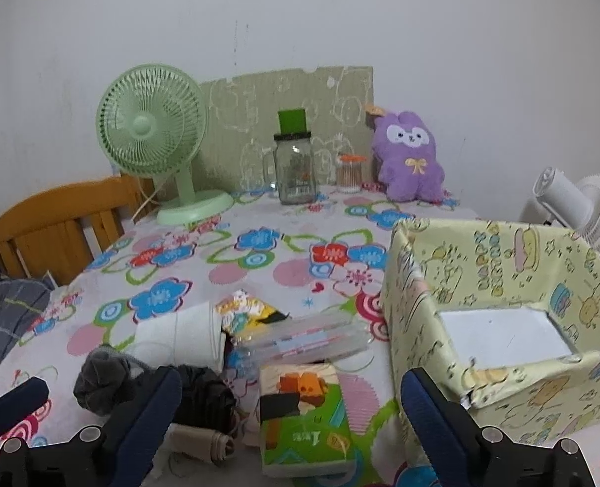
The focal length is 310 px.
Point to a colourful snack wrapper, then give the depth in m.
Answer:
(244, 310), 0.272 m

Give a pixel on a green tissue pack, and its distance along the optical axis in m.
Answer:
[306,424], 0.152 m

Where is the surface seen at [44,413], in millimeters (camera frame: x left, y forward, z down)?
(247, 180, 151)

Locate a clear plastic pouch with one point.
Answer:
(308, 340)

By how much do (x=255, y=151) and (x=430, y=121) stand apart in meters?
0.423

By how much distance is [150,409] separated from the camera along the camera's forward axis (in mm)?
77

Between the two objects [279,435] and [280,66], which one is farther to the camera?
[280,66]

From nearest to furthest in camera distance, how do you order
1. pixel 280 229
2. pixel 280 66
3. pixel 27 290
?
pixel 280 229
pixel 280 66
pixel 27 290

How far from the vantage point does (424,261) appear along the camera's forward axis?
23.8cm

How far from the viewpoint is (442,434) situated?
0.229ft

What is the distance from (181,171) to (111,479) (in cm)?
62.1

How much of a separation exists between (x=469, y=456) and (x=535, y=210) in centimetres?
93.5

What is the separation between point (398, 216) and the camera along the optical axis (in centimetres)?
51.1

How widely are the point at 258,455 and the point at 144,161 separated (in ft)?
1.654

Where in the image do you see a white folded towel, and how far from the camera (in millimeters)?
(179,333), 235 millimeters

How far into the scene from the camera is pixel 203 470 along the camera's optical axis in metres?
0.151

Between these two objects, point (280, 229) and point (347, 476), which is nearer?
point (347, 476)

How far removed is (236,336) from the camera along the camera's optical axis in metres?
0.239

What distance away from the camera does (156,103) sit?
1.437 ft

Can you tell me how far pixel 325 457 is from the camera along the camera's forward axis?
0.448ft

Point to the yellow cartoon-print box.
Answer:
(526, 345)

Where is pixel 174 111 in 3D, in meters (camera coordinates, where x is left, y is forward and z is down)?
(0.207, 0.453, -0.231)

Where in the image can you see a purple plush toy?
(410,157)
